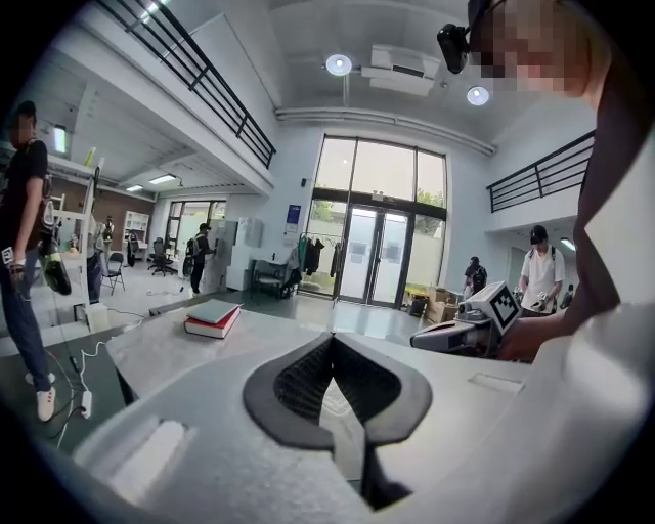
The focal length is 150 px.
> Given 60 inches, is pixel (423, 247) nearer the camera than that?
no
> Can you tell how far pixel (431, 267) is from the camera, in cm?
roughly 339.8 centimeters
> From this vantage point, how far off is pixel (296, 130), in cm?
roughly 350.0 centimeters
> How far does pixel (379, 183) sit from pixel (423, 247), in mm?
roughly 1915 millimeters
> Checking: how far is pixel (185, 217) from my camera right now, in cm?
roughly 412.1 centimeters
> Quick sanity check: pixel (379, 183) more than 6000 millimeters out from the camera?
no
